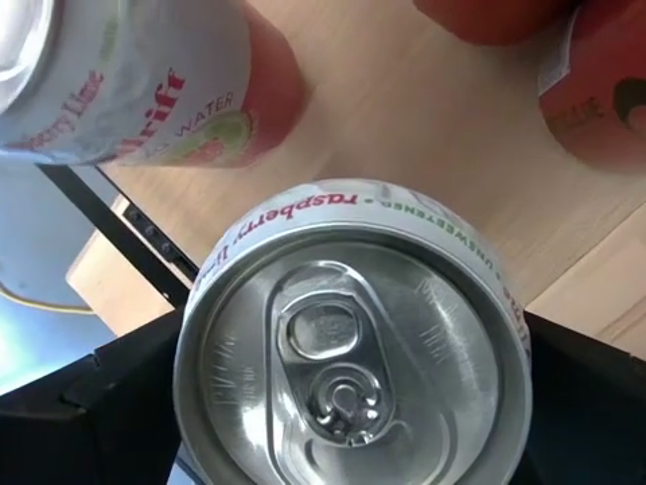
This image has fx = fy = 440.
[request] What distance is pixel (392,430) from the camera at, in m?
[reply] 0.079 m.
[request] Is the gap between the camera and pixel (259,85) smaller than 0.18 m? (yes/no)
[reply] Yes.
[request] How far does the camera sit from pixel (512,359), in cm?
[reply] 7.5 cm.
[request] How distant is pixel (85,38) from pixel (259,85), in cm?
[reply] 6.7 cm.
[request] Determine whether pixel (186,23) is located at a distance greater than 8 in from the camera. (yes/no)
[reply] No.
